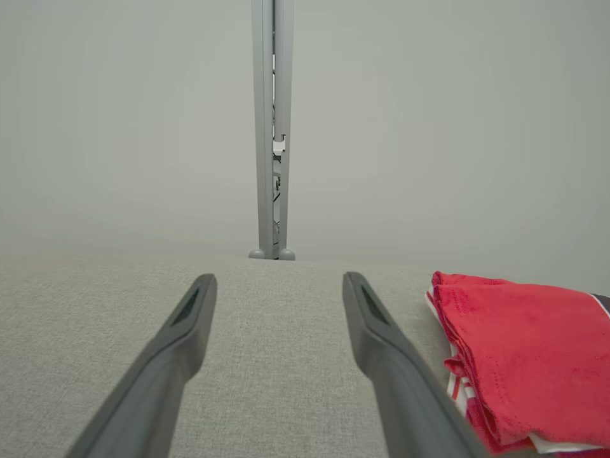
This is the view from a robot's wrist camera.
**Question:** Estimate the distance from the camera to the spot at (595, 437).
1) 0.185 m
2) 0.097 m
3) 0.354 m
4) 0.051 m
**Answer:** 1

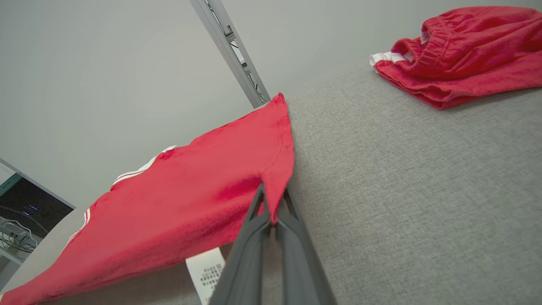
**Question:** Estimate the distance from the camera to the spot at (324, 67).
1) 4.183 m
2) 2.255 m
3) 0.655 m
4) 1.215 m
**Answer:** 3

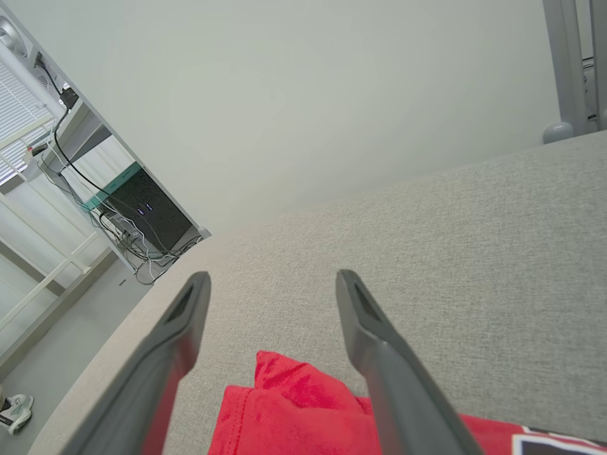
**Question:** Estimate the distance from the camera to the spot at (97, 299).
1) 1.820 m
2) 3.136 m
**Answer:** 1

